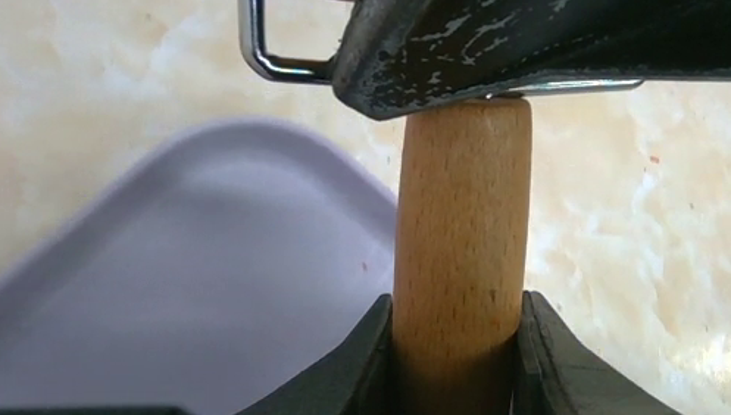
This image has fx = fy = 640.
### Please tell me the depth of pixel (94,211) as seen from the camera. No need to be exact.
About 17 cm.

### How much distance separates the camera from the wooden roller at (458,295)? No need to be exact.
The camera is 11 cm from the wooden roller at (458,295).

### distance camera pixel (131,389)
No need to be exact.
About 16 cm from the camera.

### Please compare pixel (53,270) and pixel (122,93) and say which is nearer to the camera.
It's pixel (53,270).

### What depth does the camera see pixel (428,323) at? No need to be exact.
Maybe 11 cm.

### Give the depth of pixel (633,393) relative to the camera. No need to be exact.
Roughly 9 cm from the viewpoint.

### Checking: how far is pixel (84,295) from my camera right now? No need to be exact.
Roughly 17 cm from the viewpoint.

